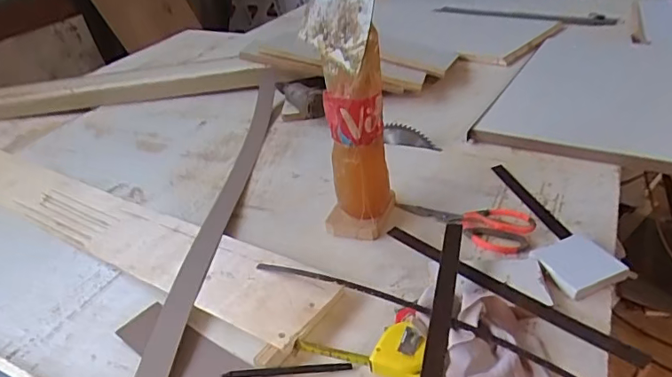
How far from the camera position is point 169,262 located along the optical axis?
2.308 feet

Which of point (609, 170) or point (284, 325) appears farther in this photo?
point (609, 170)

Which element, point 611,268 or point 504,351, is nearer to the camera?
point 504,351

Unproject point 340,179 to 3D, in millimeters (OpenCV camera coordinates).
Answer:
(6, -12, 702)

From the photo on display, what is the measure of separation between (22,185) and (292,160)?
0.502 m

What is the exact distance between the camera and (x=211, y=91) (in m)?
1.266

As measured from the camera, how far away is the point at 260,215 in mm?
809

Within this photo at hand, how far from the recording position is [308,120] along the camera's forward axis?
102.5cm

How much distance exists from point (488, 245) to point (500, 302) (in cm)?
12.5

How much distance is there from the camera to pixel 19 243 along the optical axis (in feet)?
2.652

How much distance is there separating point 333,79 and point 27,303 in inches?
20.12

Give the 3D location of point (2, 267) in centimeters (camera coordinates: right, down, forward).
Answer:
(-50.6, 12.0, 76.2)

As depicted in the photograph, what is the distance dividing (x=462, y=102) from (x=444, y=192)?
41.8 centimetres

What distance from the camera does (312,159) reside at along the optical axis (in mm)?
920

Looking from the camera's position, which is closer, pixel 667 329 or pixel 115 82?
pixel 115 82

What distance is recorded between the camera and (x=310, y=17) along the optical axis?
0.652 m

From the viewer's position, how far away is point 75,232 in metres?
0.810

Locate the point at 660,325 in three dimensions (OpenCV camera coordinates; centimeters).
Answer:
(98.4, 41.4, 151.2)

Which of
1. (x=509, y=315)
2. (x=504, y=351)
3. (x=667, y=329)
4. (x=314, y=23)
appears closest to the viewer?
(x=504, y=351)

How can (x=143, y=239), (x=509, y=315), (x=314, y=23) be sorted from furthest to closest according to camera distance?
(x=143, y=239) → (x=314, y=23) → (x=509, y=315)

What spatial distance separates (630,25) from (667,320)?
890mm

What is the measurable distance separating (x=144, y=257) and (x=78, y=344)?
15.0 centimetres

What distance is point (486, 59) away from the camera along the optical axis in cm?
128.7
